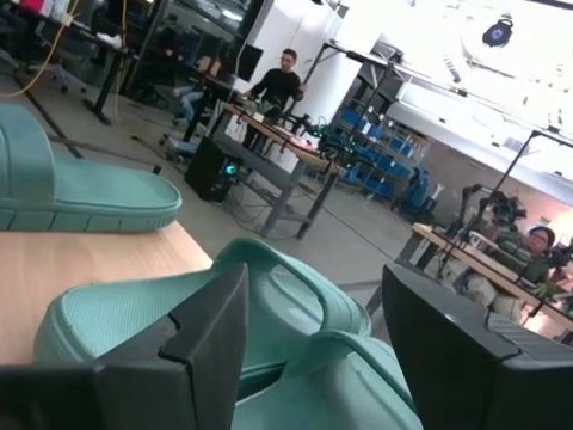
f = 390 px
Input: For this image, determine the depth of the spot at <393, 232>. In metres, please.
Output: About 5.03 meters.
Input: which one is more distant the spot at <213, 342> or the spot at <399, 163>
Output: The spot at <399, 163>.
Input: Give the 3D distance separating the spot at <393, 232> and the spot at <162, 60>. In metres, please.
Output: About 3.51 meters.
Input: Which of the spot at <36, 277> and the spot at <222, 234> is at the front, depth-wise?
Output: The spot at <36, 277>.
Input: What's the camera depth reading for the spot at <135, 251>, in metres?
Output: About 0.32 meters.
